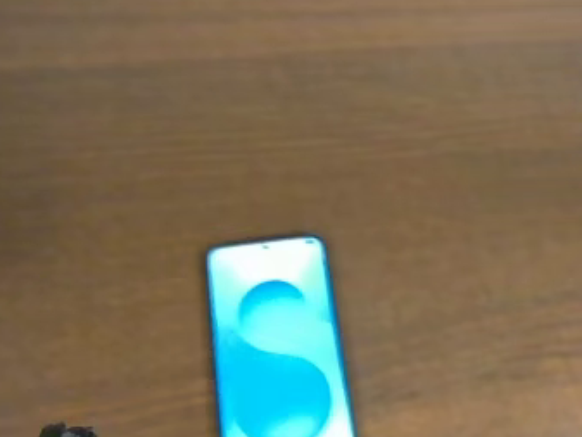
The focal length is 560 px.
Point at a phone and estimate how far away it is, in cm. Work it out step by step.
Location: (285, 403)
Endpoints: (216, 381), (342, 363)
Size in pixels = sqrt((342 - 216)**2 + (381 - 363)**2) = 127 px
Actual size ~ 7.4 cm
Depth = focal length * actual size / size in pixels = 560 * 7.4 / 127 = 32.6 cm
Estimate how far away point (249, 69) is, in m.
0.42
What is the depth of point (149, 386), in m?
0.32
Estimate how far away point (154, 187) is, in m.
0.37
